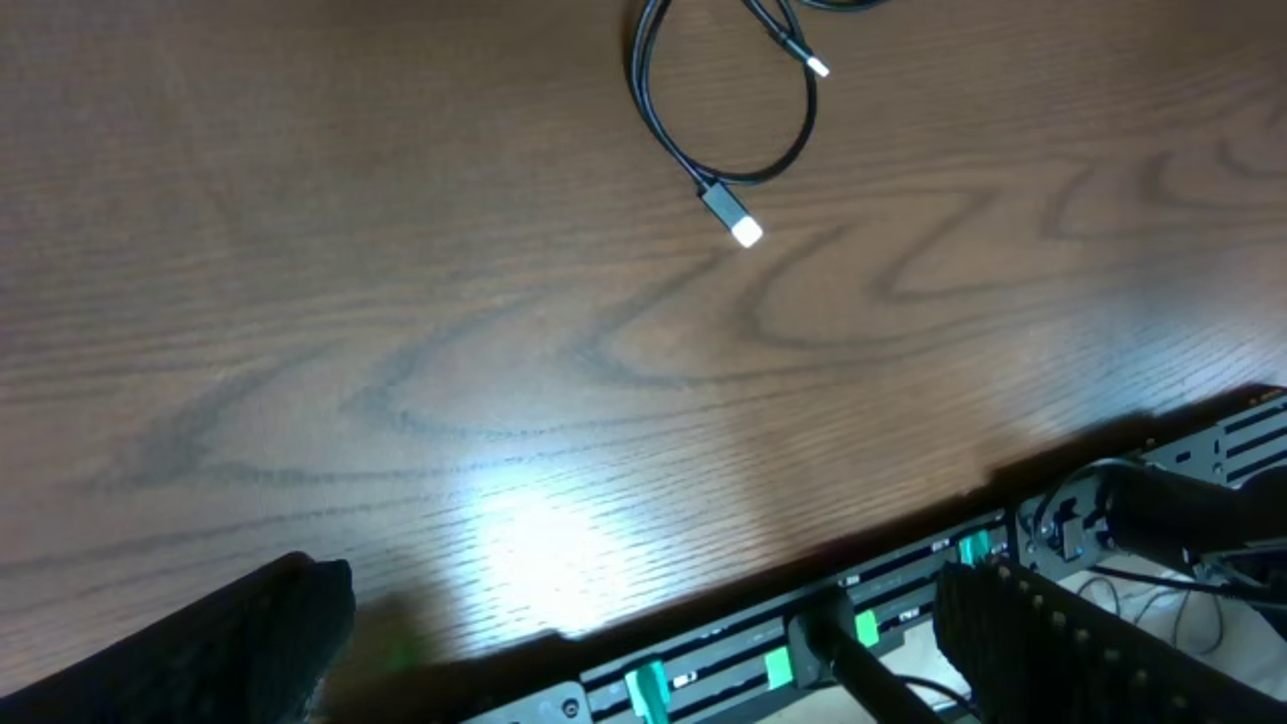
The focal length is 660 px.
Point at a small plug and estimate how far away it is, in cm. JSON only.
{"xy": [720, 202], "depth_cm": 36.5}
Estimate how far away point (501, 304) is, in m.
0.341
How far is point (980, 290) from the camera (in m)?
0.434
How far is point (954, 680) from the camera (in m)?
0.458
